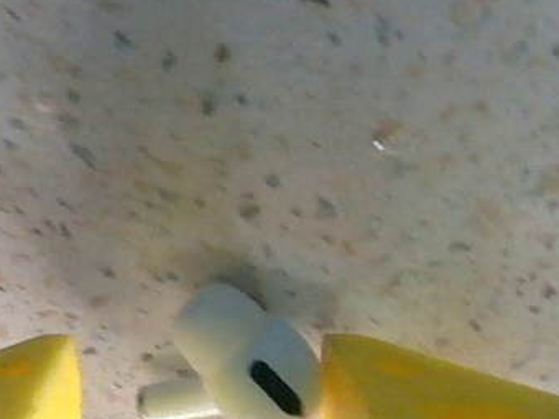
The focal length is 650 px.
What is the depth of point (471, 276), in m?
0.085
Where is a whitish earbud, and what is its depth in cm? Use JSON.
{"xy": [247, 360], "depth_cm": 8.6}
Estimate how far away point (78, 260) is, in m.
0.098
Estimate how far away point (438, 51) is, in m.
0.070
